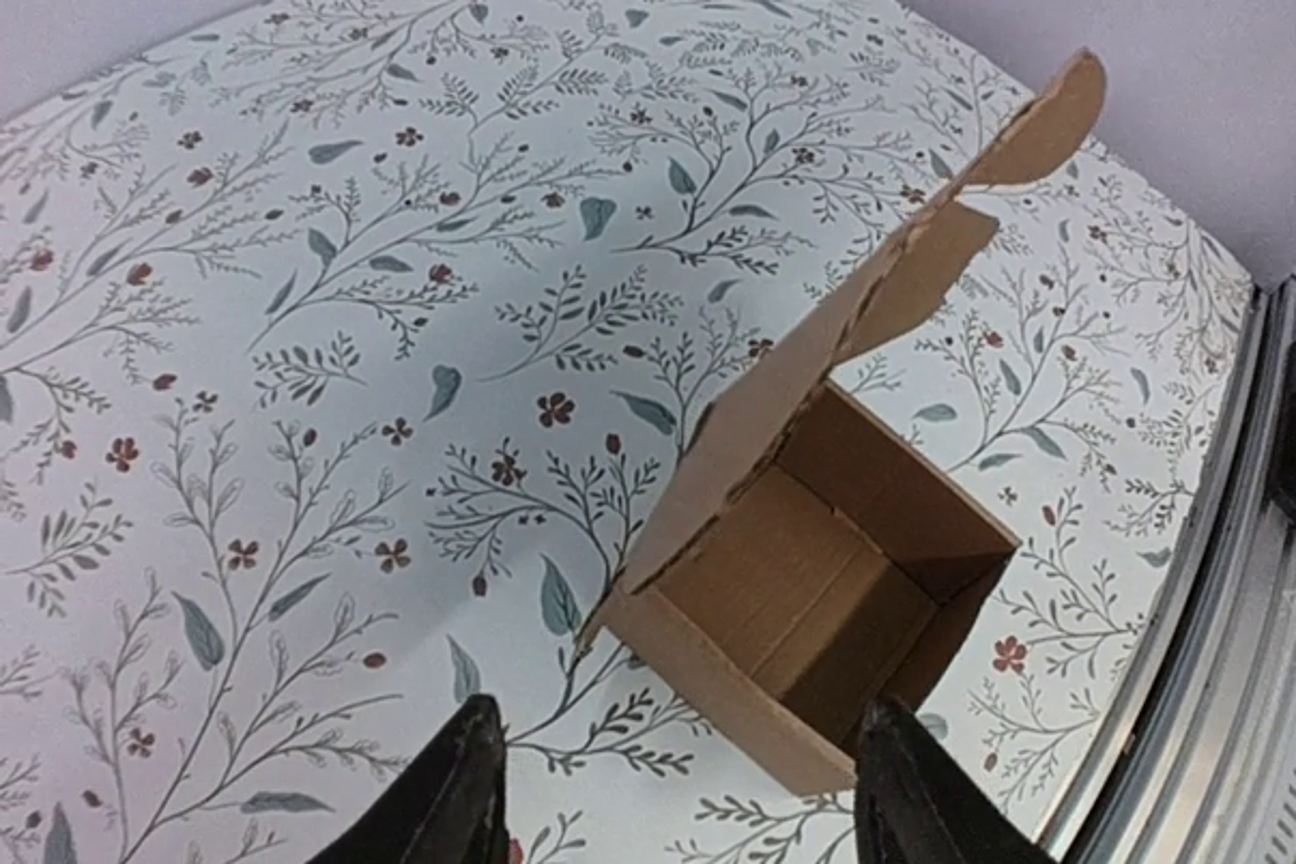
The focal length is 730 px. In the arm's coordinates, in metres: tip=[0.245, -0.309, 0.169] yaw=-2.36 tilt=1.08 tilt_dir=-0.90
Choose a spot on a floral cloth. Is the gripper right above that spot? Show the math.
Floral cloth: at (390, 271)
Spot straight below the gripper: (585, 786)
Offset right in the picture ≈ -0.113 m
Offset up in the picture ≈ 0.220 m
Picture right, in the arm's axes = (cos(yaw), sin(yaw)) = (cos(-2.36), sin(-2.36)) = (-0.710, -0.704)
Picture up, in the arm's axes = (-sin(yaw), cos(yaw)) = (0.704, -0.710)
Move = offset right × picture right + offset up × picture up = -0.113 × (-0.710, -0.704) + 0.220 × (0.704, -0.710) = (0.235, -0.077) m
New position = tip + move = (0.245, -0.309) + (0.235, -0.077) = (0.480, -0.386) m
Distance to move = √(0.235² + (-0.077)²) = 0.247 m
Lined up (within 0.02 m)? 0.247 ≥ 0.02, so no
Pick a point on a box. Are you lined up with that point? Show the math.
Box: at (809, 572)
Spot straight below the gripper: (585, 786)
Offset right in the picture ≈ 0.087 m
Offset up in the picture ≈ 0.087 m
Picture right, in the arm's axes = (cos(yaw), sin(yaw)) = (cos(-2.36), sin(-2.36)) = (-0.710, -0.704)
Picture up, in the arm's axes = (-sin(yaw), cos(yaw)) = (0.704, -0.710)
Move = offset right × picture right + offset up × picture up = 0.087 × (-0.710, -0.704) + 0.087 × (0.704, -0.710) = (-0.001, -0.123) m
New position = tip + move = (0.245, -0.309) + (-0.001, -0.123) = (0.244, -0.432) m
Distance to move = √((-0.001)² + (-0.123)²) = 0.123 m
Lined up (within 0.02 m)? 0.123 ≥ 0.02, so no
